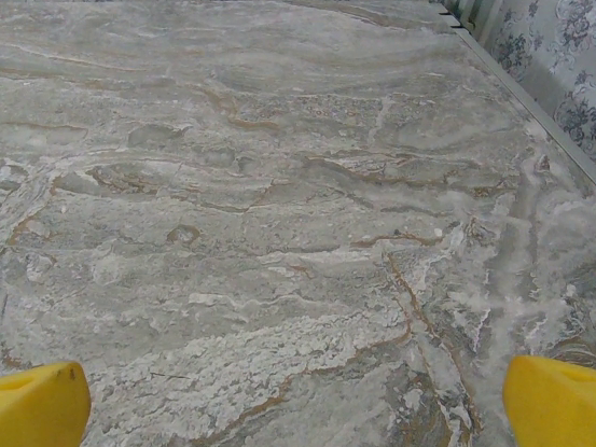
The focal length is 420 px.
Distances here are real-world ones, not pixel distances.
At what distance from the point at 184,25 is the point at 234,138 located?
151mm

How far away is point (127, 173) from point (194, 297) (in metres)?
0.086

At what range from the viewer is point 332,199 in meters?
0.219

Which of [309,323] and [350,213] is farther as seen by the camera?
[350,213]

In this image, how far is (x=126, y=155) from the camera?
0.228m

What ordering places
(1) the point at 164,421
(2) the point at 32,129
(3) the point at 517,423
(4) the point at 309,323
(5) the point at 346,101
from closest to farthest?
1. (3) the point at 517,423
2. (1) the point at 164,421
3. (4) the point at 309,323
4. (2) the point at 32,129
5. (5) the point at 346,101

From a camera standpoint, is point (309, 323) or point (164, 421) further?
point (309, 323)

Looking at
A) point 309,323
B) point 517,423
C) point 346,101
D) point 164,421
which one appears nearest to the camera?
point 517,423

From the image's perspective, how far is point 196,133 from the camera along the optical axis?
0.246 metres

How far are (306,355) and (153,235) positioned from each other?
0.294 ft

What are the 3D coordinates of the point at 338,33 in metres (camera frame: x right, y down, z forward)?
(0.034, -0.156, 0.344)

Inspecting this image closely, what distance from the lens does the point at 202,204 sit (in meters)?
0.210

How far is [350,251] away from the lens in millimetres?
198

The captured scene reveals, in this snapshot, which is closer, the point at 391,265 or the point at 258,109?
the point at 391,265

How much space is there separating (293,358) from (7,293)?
0.394 feet

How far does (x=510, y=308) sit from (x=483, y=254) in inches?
1.16

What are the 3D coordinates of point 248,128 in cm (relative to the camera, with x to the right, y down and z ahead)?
(-3.0, -5.7, 25.3)

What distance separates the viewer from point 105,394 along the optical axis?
5.79 inches

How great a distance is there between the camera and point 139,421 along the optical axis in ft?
0.468

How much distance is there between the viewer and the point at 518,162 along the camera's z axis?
0.826ft

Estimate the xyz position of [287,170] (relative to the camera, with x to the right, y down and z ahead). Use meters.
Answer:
(-0.006, -0.029, 0.231)

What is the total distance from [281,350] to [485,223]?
4.95 inches

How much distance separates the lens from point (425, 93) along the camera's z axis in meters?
0.295
